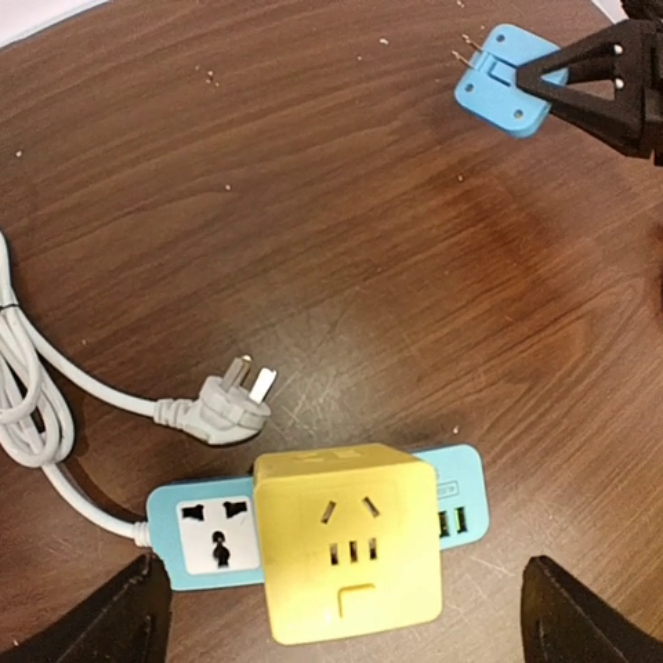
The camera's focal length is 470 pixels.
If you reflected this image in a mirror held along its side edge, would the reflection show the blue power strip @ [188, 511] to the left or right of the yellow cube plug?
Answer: right
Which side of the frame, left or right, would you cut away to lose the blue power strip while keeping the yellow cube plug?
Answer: left
